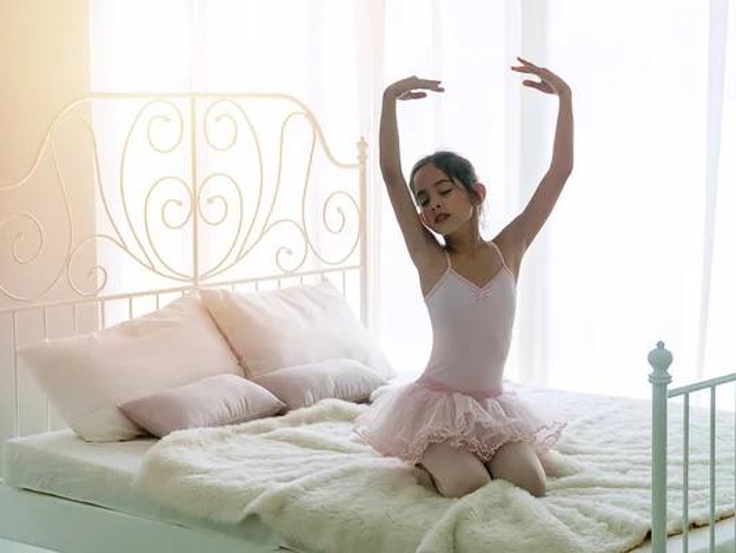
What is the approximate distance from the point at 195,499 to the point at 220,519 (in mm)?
73

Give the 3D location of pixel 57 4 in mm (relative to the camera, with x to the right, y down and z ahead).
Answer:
(-998, -872, 3955)

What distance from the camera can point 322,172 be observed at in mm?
4390

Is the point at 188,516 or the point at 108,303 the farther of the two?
the point at 108,303

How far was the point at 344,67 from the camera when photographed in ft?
14.3

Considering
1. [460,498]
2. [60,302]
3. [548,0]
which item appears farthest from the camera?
[548,0]

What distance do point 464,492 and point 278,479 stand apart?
0.40m

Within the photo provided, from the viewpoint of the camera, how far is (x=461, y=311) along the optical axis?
2.59 meters

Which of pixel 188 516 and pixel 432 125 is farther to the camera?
pixel 432 125

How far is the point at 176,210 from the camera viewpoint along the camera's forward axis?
438cm

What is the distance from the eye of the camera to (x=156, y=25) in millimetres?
4293

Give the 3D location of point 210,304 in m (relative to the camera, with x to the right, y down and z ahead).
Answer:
(-0.42, 0.08, 3.29)

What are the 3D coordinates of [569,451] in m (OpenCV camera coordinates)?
(0.43, 0.38, 2.63)

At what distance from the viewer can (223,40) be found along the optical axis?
14.5ft

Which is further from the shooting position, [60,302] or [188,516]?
[60,302]

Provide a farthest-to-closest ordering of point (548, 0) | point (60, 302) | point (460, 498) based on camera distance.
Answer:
point (548, 0) → point (60, 302) → point (460, 498)

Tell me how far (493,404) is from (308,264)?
2.03 metres

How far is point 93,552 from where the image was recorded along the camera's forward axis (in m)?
2.74

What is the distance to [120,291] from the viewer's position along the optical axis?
4224 mm

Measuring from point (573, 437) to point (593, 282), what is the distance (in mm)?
1131

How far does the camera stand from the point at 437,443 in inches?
95.0

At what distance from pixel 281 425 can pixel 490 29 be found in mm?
1692

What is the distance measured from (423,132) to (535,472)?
6.73 ft
